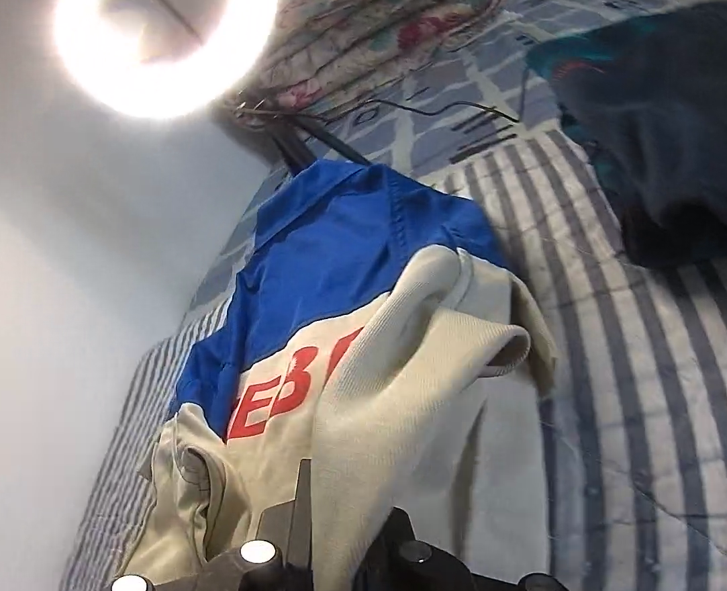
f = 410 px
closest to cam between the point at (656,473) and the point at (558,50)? point at (656,473)
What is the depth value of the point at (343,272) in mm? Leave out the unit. 348
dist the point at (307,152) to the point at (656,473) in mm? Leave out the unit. 448
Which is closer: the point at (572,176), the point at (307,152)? point at (572,176)
